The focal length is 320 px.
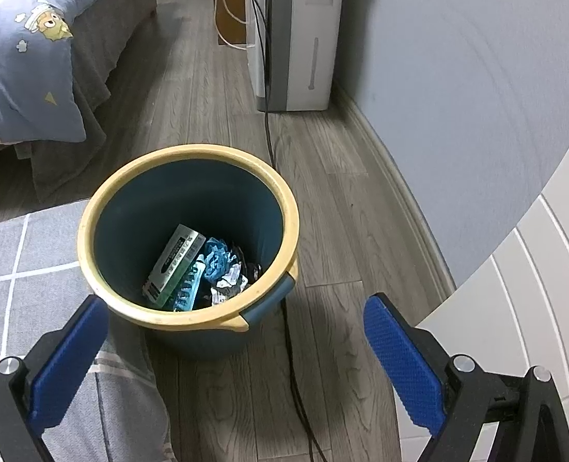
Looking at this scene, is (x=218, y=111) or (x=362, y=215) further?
(x=218, y=111)

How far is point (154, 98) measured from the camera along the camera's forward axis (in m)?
0.992

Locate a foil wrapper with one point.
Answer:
(233,285)

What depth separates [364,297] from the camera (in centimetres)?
60.5

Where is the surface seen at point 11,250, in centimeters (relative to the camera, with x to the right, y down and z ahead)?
(-37.9, 3.4, 32.4)

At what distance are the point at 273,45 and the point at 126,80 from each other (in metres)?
0.690

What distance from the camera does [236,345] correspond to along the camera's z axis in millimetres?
475

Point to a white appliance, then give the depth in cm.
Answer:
(302, 19), 73.2 cm

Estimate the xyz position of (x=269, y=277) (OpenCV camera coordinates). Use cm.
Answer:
(-1.4, 4.6, 30.9)

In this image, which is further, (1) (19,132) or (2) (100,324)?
(1) (19,132)

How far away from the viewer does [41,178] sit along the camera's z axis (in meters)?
0.662

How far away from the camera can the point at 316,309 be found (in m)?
0.581

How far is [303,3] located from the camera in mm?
695

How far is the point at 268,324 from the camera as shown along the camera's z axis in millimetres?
554

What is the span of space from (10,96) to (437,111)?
2.948ft

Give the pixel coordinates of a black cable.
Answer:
(294, 378)

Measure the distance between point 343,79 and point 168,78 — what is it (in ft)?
2.215

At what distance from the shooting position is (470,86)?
43.0 cm

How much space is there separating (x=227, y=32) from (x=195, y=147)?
1.198 metres
